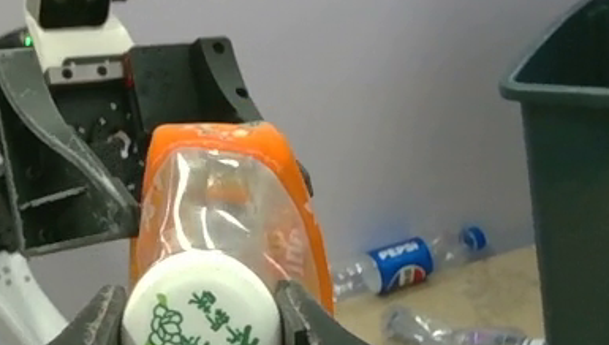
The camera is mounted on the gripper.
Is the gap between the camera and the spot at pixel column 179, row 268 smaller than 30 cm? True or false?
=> True
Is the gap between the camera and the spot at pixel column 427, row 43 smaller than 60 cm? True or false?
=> False
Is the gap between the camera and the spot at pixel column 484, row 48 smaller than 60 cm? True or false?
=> False
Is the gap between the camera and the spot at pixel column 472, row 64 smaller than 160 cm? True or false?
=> True
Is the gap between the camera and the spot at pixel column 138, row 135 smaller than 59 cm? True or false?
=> True
